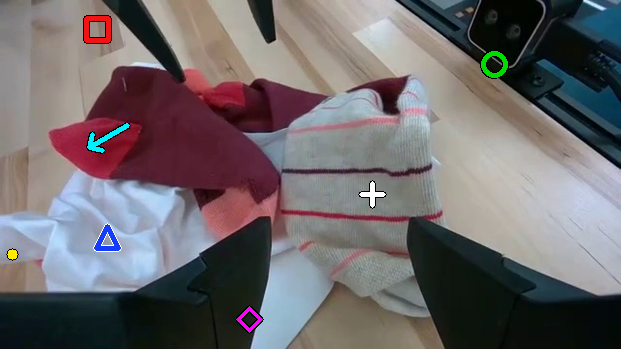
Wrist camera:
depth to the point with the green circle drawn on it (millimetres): 208
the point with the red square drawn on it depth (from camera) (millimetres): 314
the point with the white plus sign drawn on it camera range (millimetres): 132
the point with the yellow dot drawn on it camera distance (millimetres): 121
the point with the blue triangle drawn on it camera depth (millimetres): 131
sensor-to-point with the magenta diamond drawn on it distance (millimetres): 81
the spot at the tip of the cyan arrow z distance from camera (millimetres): 175
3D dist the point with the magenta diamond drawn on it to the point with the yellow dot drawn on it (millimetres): 108
